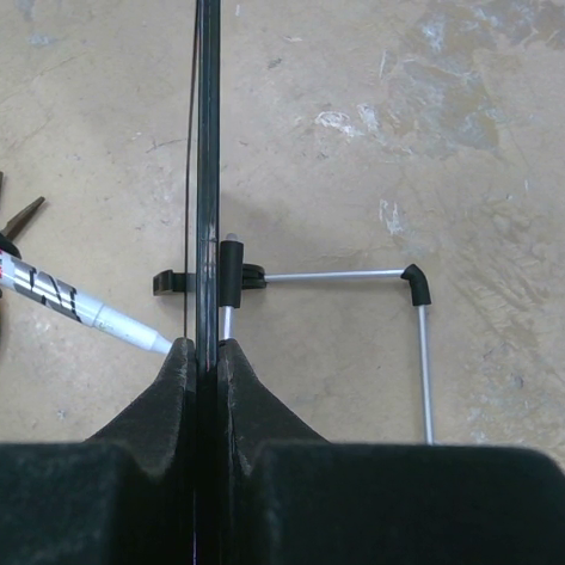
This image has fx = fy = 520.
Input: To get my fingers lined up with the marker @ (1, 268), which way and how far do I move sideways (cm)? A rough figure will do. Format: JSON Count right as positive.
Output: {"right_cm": -7}
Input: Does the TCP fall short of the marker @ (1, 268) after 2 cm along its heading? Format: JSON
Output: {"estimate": true}
